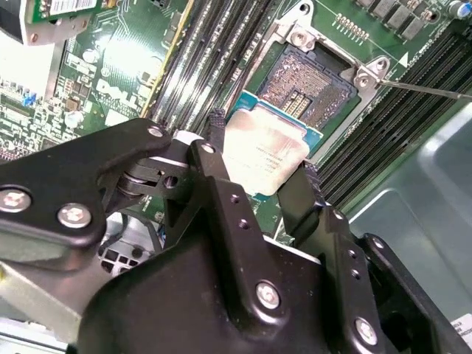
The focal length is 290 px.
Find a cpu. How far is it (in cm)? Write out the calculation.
Location: (265, 152)
Opposite edges: (225, 129), (295, 169)
Size in the image = √((295 − 225)² + (169 − 129)²) = 81 px
Actual size ≈ 4.1 cm
Depth = focal length × actual size / size in the image = 290 × 4.1 / 81 = 14.7 cm
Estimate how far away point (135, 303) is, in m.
0.054
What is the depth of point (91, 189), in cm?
7.0
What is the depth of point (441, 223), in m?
0.165
